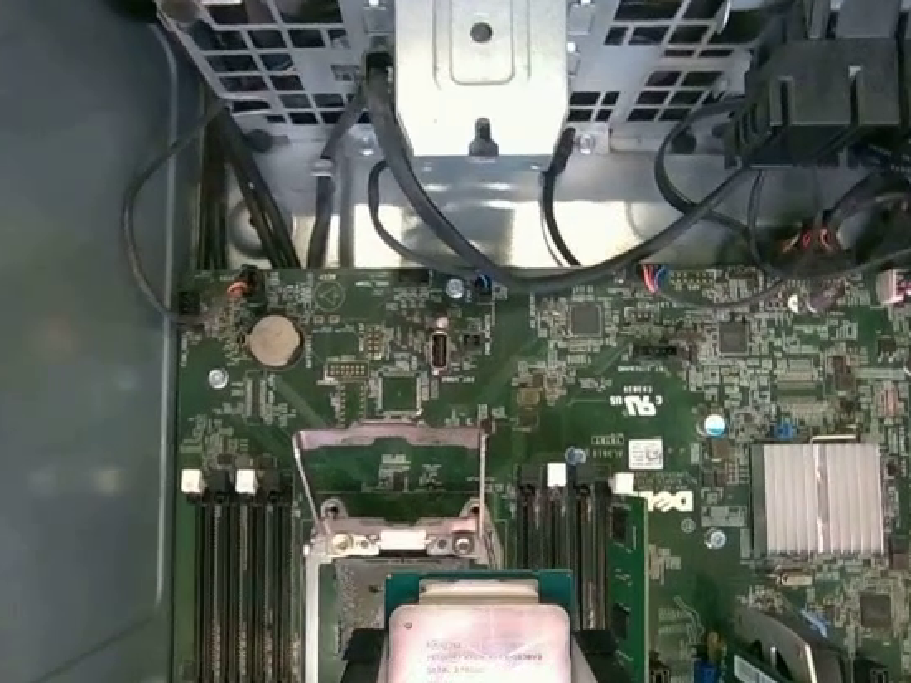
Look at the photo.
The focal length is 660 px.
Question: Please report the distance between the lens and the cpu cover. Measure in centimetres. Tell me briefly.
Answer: Its depth is about 25.8 cm.

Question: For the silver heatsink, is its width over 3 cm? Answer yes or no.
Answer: Yes.

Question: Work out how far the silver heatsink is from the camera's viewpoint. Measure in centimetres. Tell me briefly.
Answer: I'd estimate 24.3 cm.

